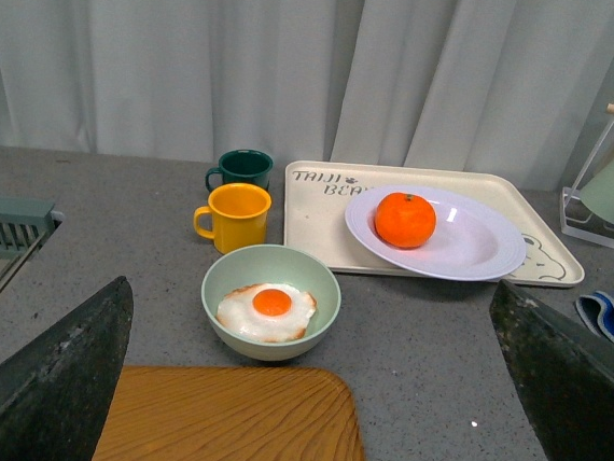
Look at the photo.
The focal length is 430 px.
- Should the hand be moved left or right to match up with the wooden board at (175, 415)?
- left
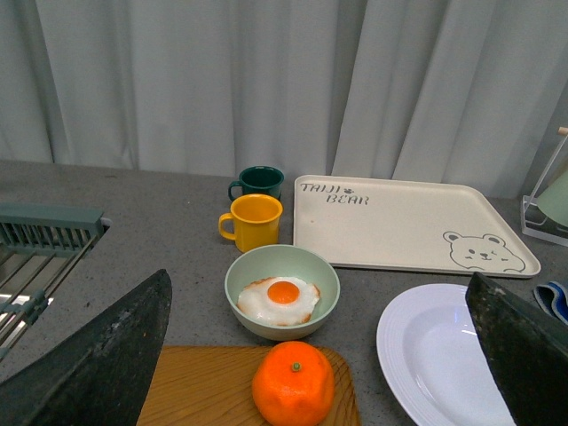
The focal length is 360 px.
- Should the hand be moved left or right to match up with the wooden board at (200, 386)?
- left
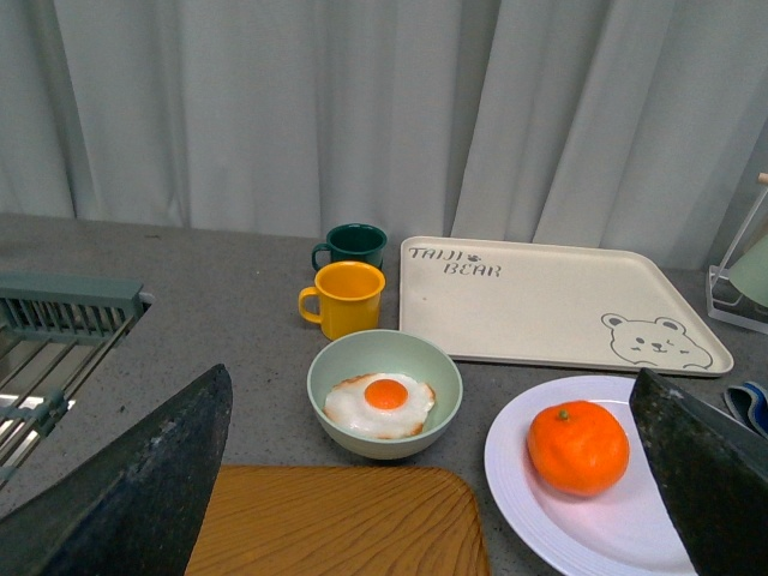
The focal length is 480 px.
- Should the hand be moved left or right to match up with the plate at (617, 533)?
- right
